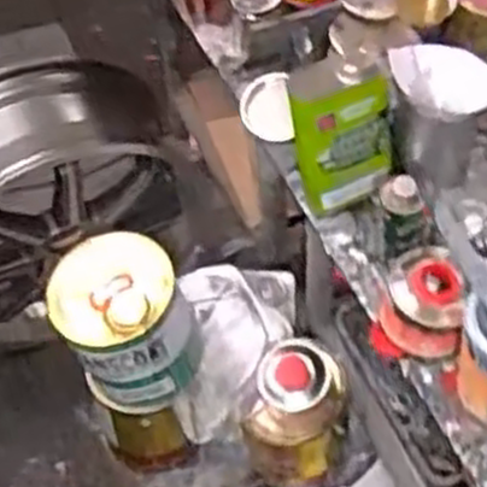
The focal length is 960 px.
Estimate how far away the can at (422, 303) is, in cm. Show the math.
Edge pixels: (424, 247), (424, 360)
Real size ~ 12.3 cm
Size in the image = 360 - 247 = 113 px
Distance from the camera = focal length * real size / size in the image = 960 * 12.3 / 113 = 104.5 cm
